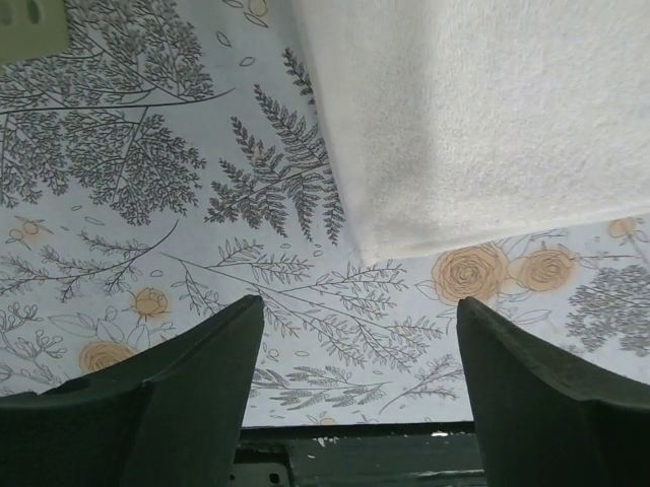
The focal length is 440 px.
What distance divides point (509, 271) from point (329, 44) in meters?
0.143

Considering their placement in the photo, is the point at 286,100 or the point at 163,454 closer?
the point at 163,454

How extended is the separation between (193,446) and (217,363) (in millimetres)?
20

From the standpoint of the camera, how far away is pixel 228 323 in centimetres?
11.7

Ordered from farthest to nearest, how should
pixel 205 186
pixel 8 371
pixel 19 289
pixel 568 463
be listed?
pixel 8 371 → pixel 19 289 → pixel 205 186 → pixel 568 463

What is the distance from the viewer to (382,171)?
204 millimetres

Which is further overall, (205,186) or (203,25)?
(205,186)

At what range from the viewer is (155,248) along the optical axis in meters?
0.232

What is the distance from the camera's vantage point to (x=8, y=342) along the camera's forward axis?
0.269m

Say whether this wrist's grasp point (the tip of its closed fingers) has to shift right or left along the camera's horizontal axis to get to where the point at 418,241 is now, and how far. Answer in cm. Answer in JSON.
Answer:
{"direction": "right", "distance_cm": 3.6}

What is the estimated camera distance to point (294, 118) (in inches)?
7.73

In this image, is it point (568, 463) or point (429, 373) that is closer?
point (568, 463)

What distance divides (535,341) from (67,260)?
0.758 ft

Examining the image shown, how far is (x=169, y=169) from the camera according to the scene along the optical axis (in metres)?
0.212

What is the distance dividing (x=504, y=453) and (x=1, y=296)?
268 mm

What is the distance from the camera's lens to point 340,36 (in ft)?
0.588

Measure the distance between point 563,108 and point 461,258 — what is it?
0.280 feet

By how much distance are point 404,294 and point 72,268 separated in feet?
0.578

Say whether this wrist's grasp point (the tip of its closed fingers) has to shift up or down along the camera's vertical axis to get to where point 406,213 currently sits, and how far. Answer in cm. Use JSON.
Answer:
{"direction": "up", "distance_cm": 3.6}

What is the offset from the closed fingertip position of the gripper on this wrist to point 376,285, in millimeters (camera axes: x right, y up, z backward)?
(16, -2, -85)

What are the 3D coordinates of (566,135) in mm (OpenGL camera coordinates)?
(110, 50, -190)

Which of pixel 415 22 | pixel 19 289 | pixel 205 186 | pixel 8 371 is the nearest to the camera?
pixel 415 22

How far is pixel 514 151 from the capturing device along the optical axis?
19.5cm

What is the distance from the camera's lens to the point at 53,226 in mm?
230

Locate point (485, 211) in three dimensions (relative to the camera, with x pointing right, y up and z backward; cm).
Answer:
(8.0, 1.6, -21.0)

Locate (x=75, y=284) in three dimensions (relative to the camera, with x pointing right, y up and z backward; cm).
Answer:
(-13.3, -2.2, -24.6)

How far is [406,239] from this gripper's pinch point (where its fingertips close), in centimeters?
8.1
